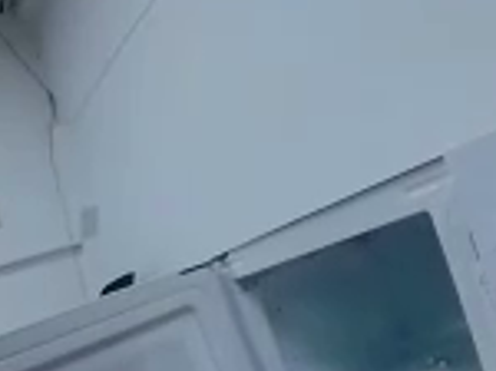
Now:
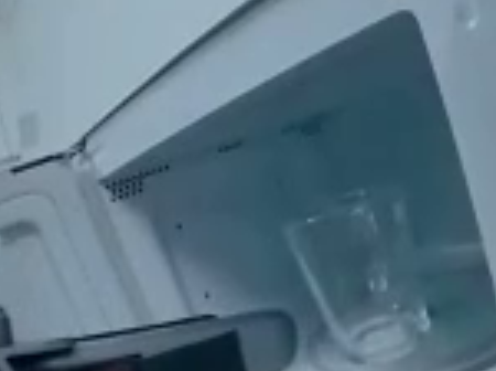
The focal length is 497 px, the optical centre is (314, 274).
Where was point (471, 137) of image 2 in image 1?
[455, 266]
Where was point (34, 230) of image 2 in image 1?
[192, 312]
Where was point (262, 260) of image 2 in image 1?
[339, 332]
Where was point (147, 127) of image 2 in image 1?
[272, 252]
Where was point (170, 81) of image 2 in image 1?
[296, 228]
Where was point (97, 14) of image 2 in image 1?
[159, 125]
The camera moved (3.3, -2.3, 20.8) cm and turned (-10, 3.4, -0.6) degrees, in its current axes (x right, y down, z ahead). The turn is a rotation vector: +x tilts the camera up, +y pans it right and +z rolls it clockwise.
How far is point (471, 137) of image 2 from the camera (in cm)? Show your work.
Match in image 1: (455, 266)
Lens distortion: too large to triangulate
Depth ~ 15.7 cm
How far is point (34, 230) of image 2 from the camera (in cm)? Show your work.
Match in image 1: (192, 312)
Lens distortion: too large to triangulate
Depth ~ 33.7 cm
